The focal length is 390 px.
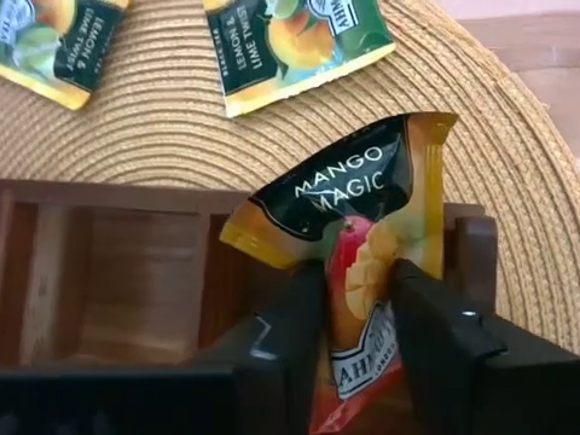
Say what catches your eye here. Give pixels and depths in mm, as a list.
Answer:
- round woven mat (510, 133): 144 mm
- wooden tray (100, 261): 181 mm

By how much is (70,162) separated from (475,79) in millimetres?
189

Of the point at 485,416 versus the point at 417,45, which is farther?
the point at 417,45

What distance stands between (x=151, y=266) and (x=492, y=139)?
5.89 inches

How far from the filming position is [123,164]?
193 millimetres

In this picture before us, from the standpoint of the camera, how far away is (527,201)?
141 millimetres

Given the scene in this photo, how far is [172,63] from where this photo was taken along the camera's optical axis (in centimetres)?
19.0

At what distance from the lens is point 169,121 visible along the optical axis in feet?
0.613

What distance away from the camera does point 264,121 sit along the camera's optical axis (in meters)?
0.174

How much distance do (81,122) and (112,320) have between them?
98mm

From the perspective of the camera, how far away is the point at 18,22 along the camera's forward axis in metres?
0.207

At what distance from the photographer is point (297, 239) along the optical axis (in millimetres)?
102

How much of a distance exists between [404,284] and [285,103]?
10.8 cm

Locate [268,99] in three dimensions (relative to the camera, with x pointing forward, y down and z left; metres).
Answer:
(0.170, -0.051, 0.009)

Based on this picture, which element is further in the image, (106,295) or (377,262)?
(106,295)

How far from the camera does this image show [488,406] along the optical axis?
0.054 metres

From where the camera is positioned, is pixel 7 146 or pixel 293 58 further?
pixel 7 146

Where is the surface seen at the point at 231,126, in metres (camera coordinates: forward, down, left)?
(0.179, -0.041, 0.026)
